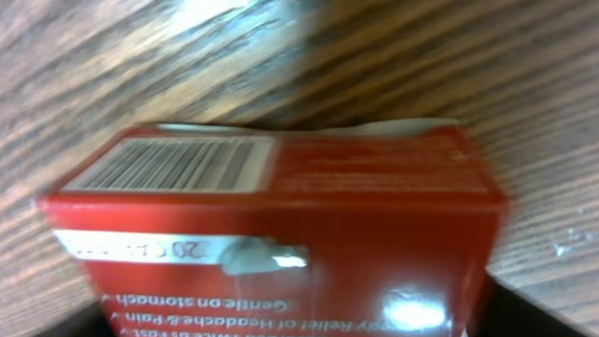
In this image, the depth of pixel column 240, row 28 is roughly 0.06 m.
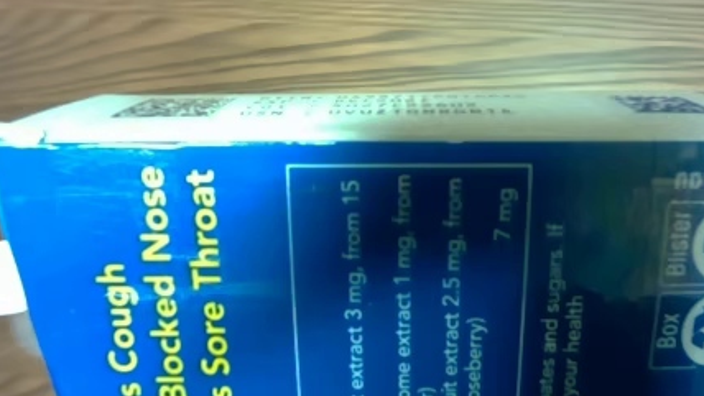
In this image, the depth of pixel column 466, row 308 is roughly 0.06 m.
